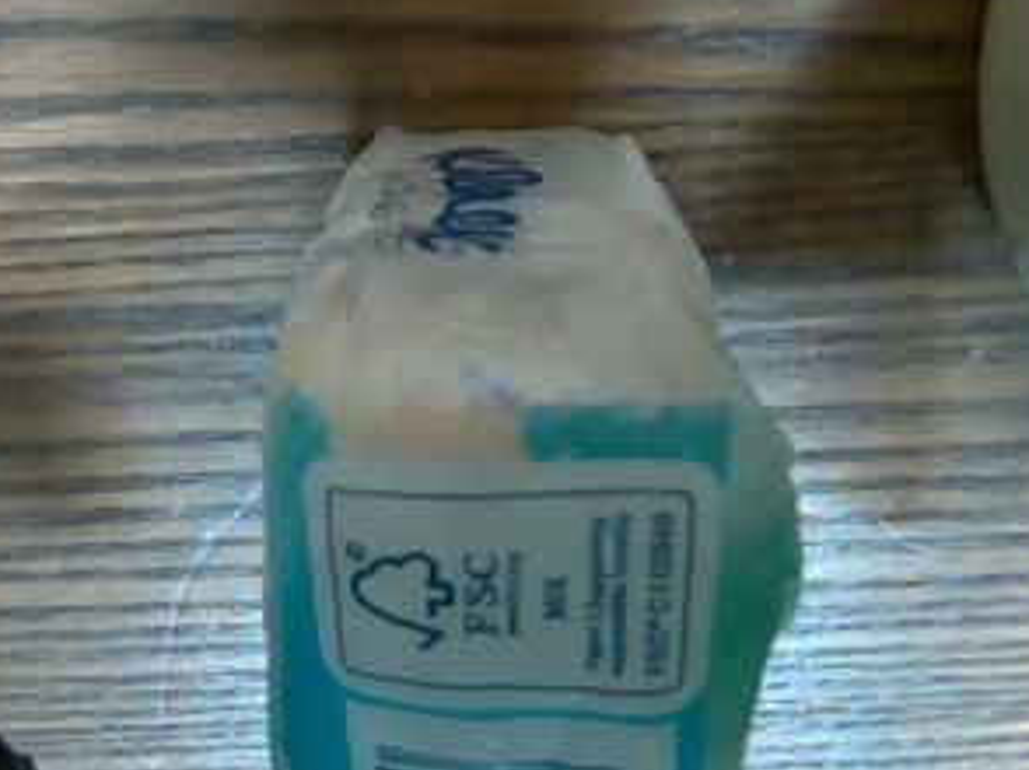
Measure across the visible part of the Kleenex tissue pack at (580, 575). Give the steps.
Physical size ≈ 2.5 cm
Endpoints: (271, 575), (796, 575)
Apparent size = 796 - 271 = 525 px
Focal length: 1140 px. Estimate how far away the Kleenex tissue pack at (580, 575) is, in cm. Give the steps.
Depth = focal length × physical size / apparent size = 1140 × 2.5 / 525 = 5.4 cm
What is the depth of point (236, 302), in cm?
10.2
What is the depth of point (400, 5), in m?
0.09
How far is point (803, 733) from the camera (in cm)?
12.6
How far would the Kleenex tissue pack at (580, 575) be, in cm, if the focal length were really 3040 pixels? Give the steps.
Depth = focal length × physical size / apparent size = 3040 × 2.5 / 525 = 14.5 cm
